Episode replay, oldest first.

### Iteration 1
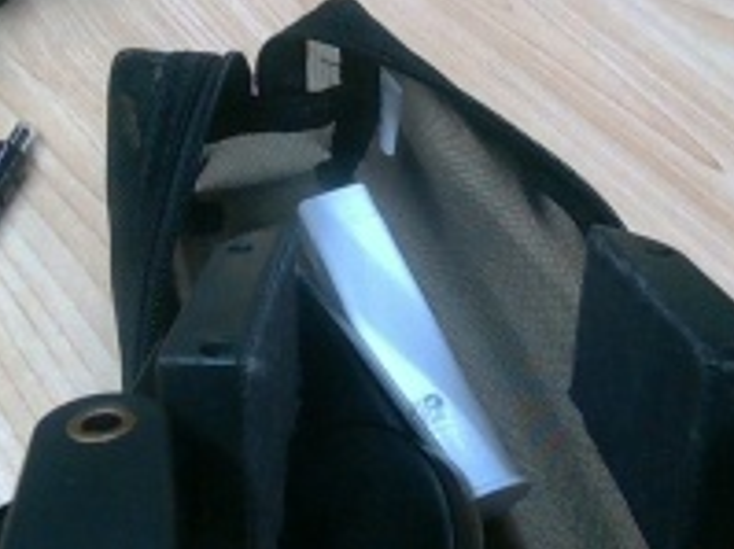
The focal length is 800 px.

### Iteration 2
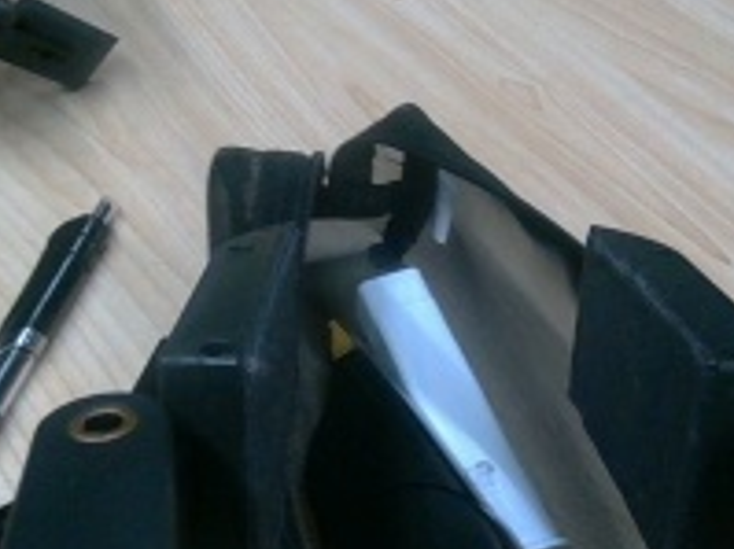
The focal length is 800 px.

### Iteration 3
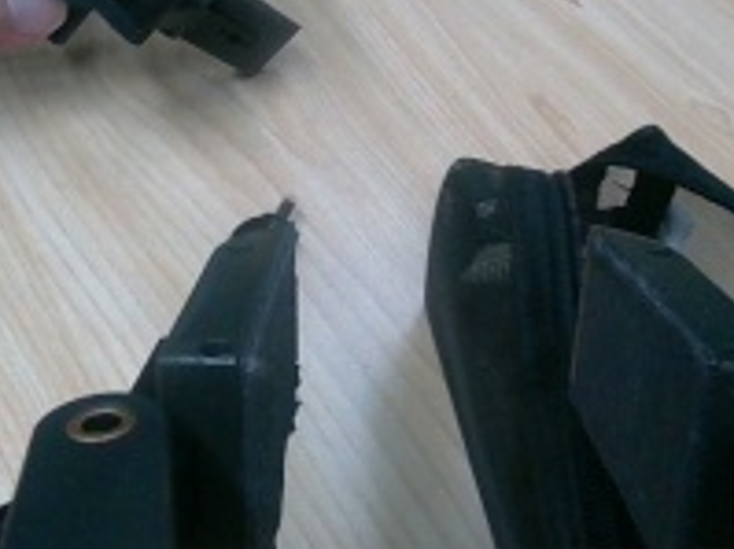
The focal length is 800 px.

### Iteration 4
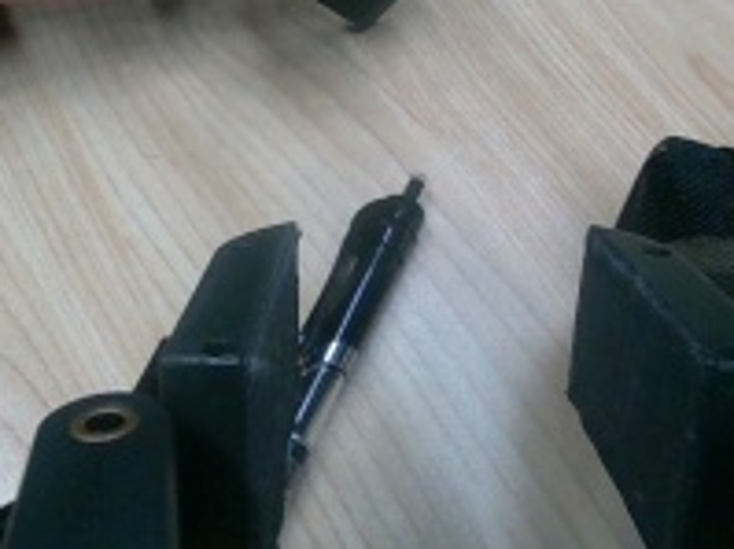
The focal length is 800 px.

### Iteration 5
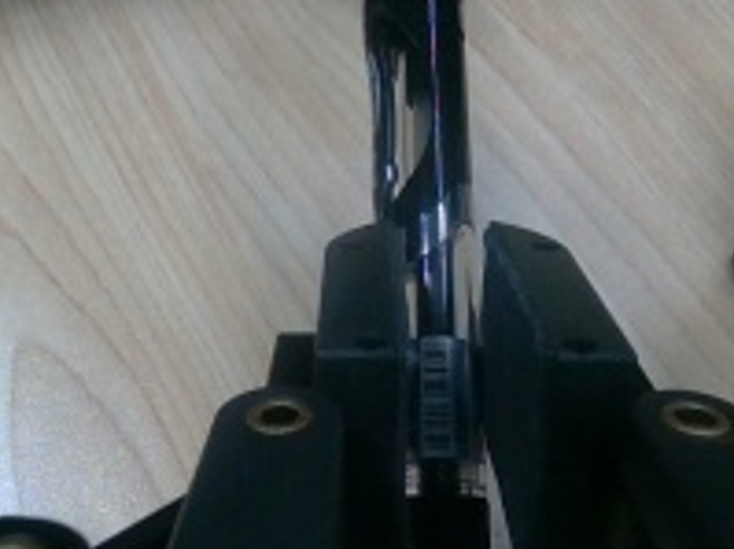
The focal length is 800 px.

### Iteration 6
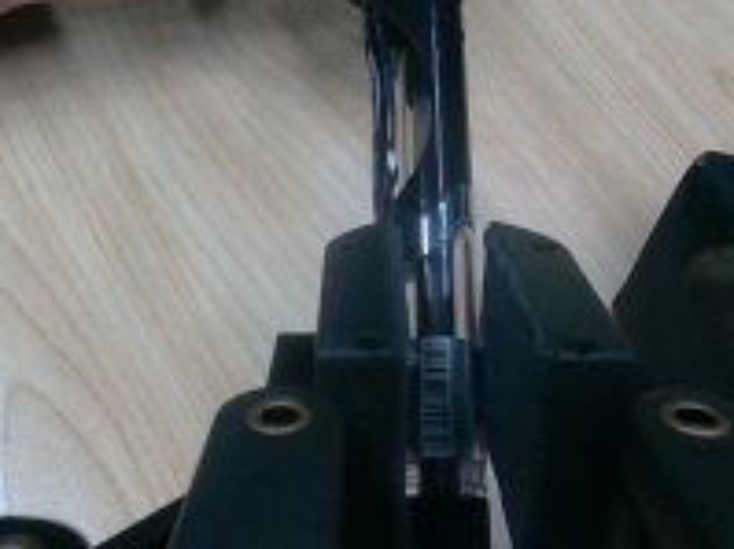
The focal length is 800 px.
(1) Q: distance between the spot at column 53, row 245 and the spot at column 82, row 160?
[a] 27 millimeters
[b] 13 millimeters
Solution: [a]
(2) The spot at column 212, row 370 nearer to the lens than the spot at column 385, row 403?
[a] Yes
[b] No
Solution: [b]
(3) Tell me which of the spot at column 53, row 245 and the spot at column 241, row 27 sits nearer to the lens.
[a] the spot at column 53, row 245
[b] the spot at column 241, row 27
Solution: [a]
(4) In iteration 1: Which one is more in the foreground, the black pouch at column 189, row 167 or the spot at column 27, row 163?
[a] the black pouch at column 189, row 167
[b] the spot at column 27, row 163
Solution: [a]
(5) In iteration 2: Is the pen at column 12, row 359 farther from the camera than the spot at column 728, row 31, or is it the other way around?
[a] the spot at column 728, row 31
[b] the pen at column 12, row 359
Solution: [a]
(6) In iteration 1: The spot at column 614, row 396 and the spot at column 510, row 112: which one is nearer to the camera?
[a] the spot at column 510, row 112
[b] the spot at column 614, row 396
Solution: [b]
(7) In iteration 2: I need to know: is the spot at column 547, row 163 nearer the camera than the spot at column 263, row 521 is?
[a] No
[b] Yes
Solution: [a]
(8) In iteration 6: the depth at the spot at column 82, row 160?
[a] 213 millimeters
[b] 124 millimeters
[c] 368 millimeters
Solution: [a]
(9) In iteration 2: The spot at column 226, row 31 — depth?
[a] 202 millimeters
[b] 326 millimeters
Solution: [b]
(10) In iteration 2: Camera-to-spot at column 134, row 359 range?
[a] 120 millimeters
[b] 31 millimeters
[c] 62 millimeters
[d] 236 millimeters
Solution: [d]
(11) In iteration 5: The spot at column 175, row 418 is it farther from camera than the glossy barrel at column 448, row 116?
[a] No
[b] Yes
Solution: [b]
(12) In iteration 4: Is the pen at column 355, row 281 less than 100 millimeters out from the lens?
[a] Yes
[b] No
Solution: [b]
